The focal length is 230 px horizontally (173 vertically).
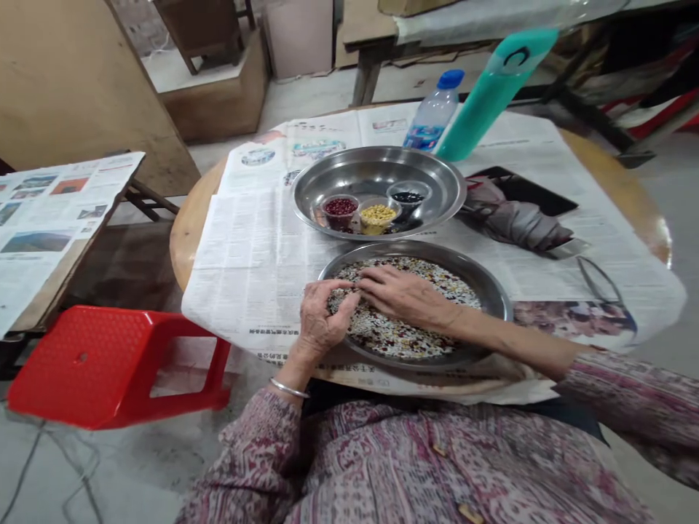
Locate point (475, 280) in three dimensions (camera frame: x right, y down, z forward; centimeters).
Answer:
(17.0, 3.8, 42.2)

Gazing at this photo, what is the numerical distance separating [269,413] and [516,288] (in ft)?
1.40

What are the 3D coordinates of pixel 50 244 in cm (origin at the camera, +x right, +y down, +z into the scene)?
(-90.2, -8.0, 46.5)

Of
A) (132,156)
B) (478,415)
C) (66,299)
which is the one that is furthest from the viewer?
(132,156)

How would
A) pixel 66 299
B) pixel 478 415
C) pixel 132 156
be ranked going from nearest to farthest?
pixel 478 415
pixel 66 299
pixel 132 156

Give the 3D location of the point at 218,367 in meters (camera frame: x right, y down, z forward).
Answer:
(-0.409, 0.456, 0.645)

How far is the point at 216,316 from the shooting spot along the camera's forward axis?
35.8 cm

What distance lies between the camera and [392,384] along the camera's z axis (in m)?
0.35

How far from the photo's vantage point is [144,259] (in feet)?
3.23

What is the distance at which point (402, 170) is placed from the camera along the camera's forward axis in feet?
1.53

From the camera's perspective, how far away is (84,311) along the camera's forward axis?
39.4 centimetres

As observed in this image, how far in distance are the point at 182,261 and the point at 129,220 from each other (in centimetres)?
128.2

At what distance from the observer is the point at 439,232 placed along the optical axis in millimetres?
492

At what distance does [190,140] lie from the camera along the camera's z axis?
5.068 ft

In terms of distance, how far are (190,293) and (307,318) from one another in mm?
246

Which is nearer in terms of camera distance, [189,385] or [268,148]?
[268,148]

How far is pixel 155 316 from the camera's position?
1.406ft

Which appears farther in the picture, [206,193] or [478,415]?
[206,193]

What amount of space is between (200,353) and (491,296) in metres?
0.95

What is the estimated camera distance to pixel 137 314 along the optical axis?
0.41 m

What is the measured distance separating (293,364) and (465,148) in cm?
62.5

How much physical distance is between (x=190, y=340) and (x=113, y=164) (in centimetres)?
98.1
